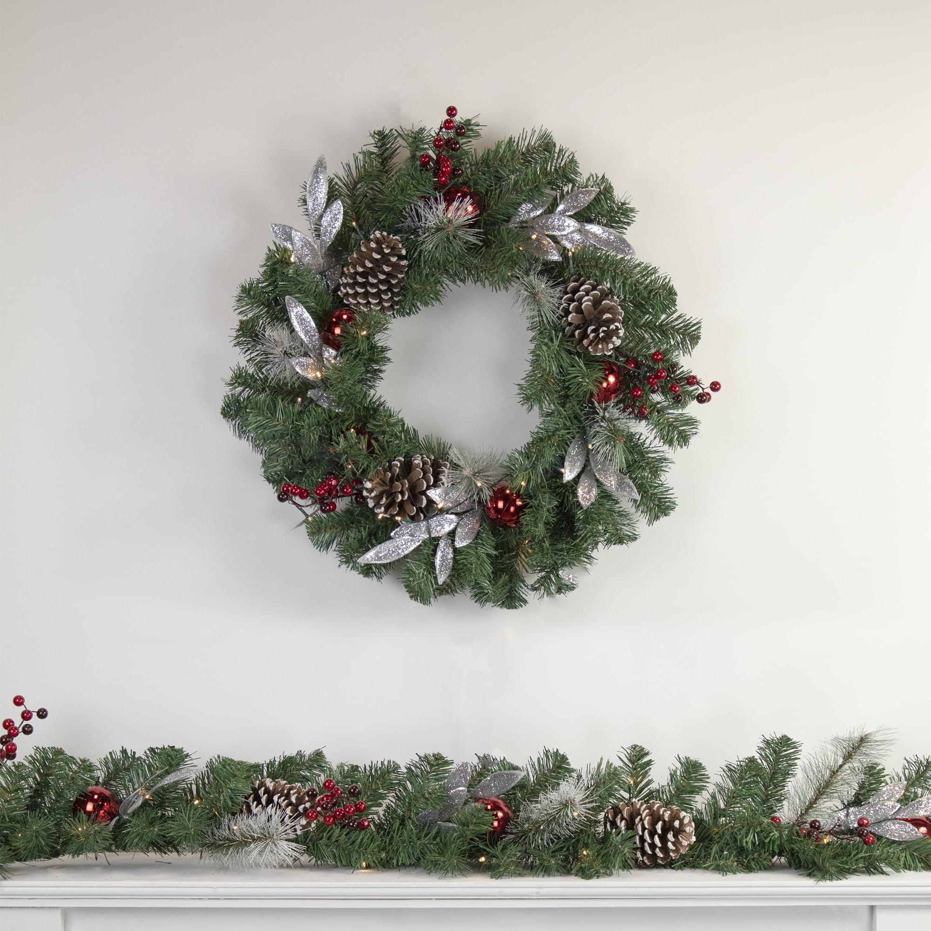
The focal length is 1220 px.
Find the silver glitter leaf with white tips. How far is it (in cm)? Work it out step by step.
Location: (390, 550)
Edge pixels: (356, 561), (422, 538)
Span in the image = √((422 − 356)² + (561 − 538)²) = 70 px
True span ≈ 8.6 cm
Distance = focal length × true span ÷ span in the image = 1220 × 8.6 ÷ 70 = 149.9 cm
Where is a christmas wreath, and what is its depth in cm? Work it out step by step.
Location: (569, 371)
Edge pixels: (356, 155), (572, 587)
Span in the image = √((572 − 356)² + (587 − 155)²) = 483 px
True span ≈ 60.2 cm
Distance = focal length × true span ÷ span in the image = 1220 × 60.2 ÷ 483 = 152.1 cm
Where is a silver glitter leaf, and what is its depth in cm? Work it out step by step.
Location: (316, 191)
Edge pixels: (312, 228), (321, 155)
Span in the image = √((321 − 312)² + (228 − 155)²) = 74 px
True span ≈ 9.2 cm
Distance = focal length × true span ÷ span in the image = 1220 × 9.2 ÷ 74 = 151.7 cm
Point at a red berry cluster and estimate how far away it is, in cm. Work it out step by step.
Location: (444, 146)
Edge pixels: (437, 183), (454, 107)
Span in the image = √((454 − 437)² + (183 − 107)²) = 78 px
True span ≈ 9.8 cm
Distance = focal length × true span ÷ span in the image = 1220 × 9.8 ÷ 78 = 153.3 cm
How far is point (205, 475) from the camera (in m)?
1.620
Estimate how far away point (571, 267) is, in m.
1.523
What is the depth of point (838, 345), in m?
1.610
